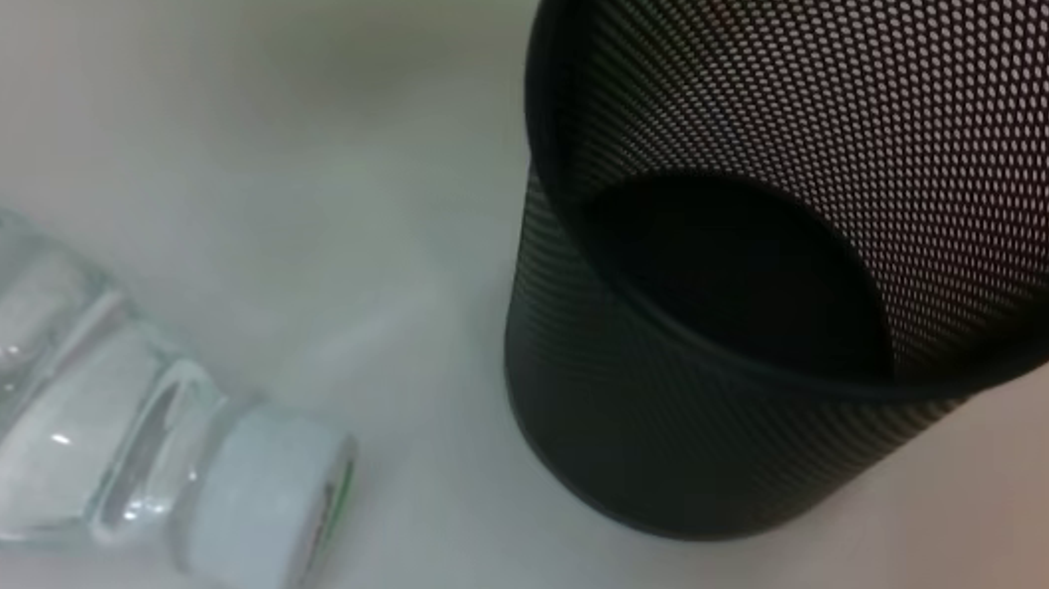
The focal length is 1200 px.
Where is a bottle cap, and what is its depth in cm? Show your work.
Pixel: (266, 498)
Edge pixels: (205, 477), (328, 527)
Size in the image = sqrt((328 - 205)**2 + (527 - 477)**2) = 133 px
True size ~ 2.3 cm
Distance = focal length * true size / size in the image = 1200 * 2.3 / 133 = 20.8 cm
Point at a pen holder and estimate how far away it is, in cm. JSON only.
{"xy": [812, 250], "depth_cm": 25.7}
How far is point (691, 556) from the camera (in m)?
0.24
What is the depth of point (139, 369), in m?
0.20
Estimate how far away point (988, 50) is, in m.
0.19
